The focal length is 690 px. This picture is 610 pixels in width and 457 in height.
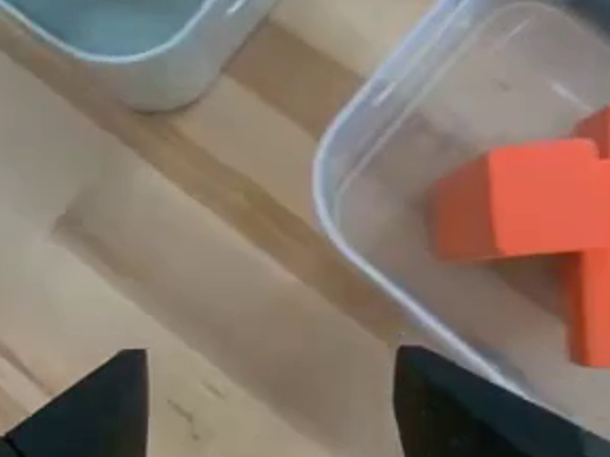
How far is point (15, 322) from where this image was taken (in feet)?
0.79

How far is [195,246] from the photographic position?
0.25 meters

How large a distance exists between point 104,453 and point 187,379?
0.567 ft

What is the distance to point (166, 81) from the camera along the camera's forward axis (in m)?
0.20

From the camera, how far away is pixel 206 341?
246 millimetres

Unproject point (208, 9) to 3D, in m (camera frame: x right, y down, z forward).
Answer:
(-0.025, -0.057, 0.177)

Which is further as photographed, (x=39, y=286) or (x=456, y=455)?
(x=39, y=286)

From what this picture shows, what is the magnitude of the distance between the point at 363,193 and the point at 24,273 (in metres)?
0.13

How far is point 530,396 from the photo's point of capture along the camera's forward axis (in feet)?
0.83

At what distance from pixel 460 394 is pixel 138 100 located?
172 millimetres

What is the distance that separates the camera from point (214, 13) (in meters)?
0.18

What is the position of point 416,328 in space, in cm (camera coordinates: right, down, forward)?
(3.9, 3.6, 25.3)

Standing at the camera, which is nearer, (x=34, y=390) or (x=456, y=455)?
(x=456, y=455)

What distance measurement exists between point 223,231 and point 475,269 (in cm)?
9.2

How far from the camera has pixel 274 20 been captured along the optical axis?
0.860ft

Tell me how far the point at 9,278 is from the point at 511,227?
0.568 ft

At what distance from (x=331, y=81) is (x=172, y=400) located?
0.13 meters

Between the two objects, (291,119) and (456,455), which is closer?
(456,455)

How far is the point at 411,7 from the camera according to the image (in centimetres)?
26.6

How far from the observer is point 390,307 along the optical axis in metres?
0.25

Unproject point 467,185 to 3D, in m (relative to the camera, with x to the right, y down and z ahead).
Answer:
(0.048, -0.013, 0.216)
